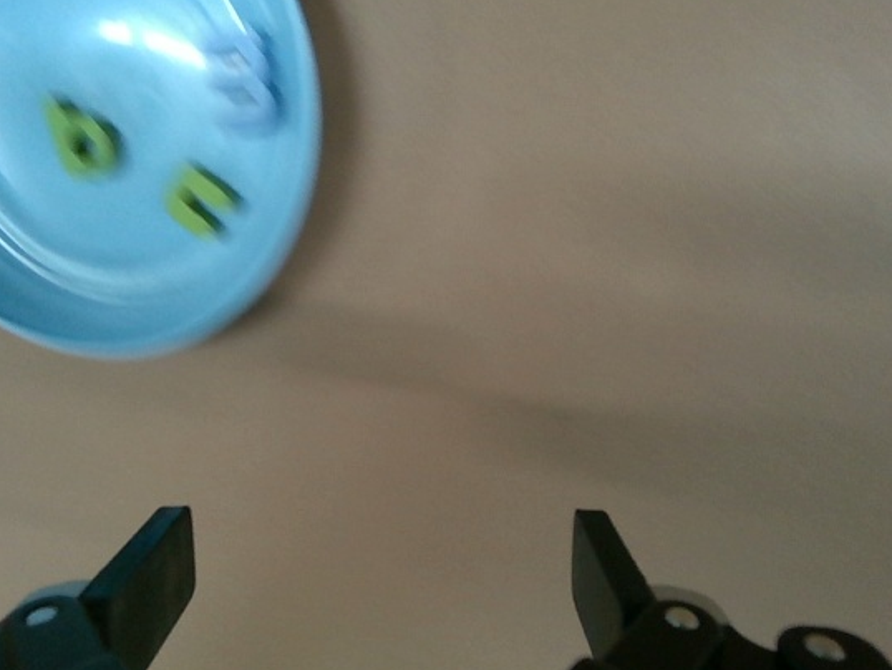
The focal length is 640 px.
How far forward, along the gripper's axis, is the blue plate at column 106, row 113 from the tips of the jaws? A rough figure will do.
0.10 m
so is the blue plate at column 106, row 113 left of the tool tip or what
yes
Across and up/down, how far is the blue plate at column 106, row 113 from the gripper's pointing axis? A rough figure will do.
0.12 m to the left and 0.13 m up
